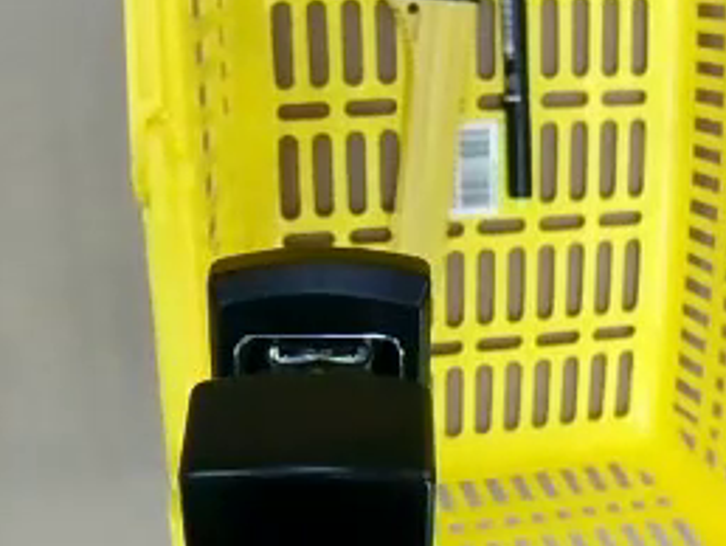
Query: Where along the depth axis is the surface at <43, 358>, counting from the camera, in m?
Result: 0.42 meters
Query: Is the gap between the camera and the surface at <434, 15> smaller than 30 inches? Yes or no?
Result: yes
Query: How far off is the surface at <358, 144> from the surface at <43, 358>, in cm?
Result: 16 centimeters
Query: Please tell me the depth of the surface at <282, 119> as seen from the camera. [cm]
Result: 41 centimeters
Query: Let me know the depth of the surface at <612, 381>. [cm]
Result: 47 centimeters
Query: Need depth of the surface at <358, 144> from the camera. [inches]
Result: 16 inches
